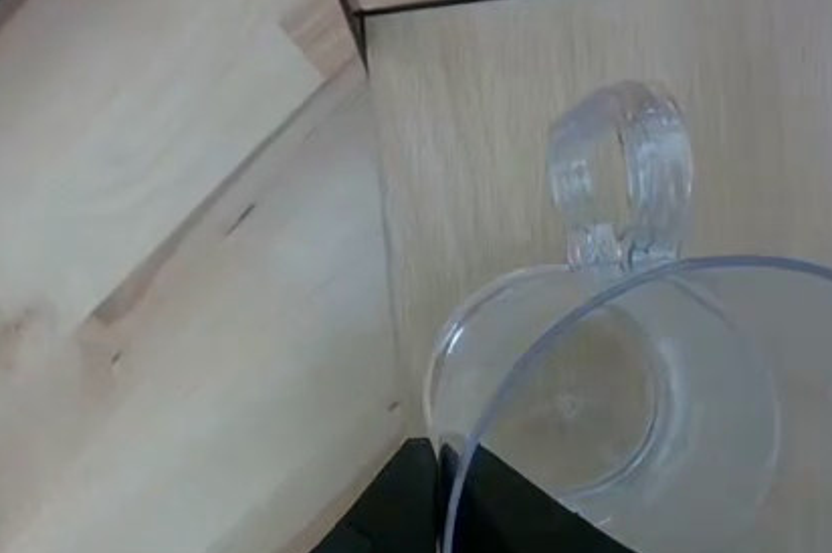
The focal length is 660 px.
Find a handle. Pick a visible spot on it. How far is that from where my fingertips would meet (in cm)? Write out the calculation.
Where the fingertips would meet: at (434, 466), depth ≈ 11.0 cm
Handle: at (622, 154), depth ≈ 15.8 cm
Forward = object depth − fingertip depth = 15.8 − 11.0 = 4.8 cm
Right of the fingertips ≈ 5.0 cm
Down from the fingertips ≈ -6.7 cm
Distance = √(forward² + right² + down²) = √(4.8² + 5.0² + (-6.7)²) = 9.6 cm
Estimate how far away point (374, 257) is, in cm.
21.1
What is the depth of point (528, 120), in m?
0.160
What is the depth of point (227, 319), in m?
0.219
